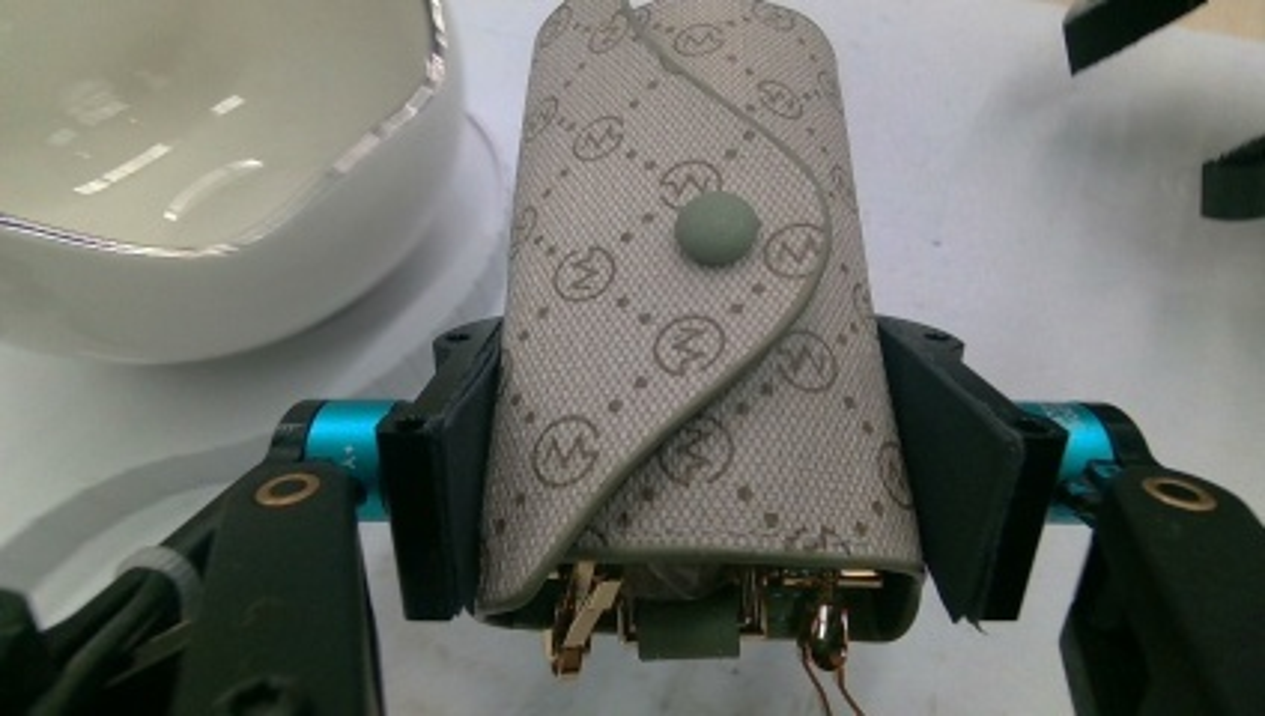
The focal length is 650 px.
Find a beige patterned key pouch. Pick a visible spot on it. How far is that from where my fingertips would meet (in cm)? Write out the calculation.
Where the fingertips would meet: at (687, 401), depth ≈ 11.4 cm
Beige patterned key pouch: at (696, 469), depth ≈ 6.8 cm
Forward = object depth − fingertip depth = 6.8 − 11.4 = -4.6 cm
Right of the fingertips ≈ -0.3 cm
Down from the fingertips ≈ 0.4 cm
Total distance = √(forward² + right² + down²) = √((-4.6)² + (-0.3)² + 0.4²) = 4.6 cm
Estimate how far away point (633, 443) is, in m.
0.067
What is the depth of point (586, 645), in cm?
7.7
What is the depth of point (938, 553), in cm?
7.6
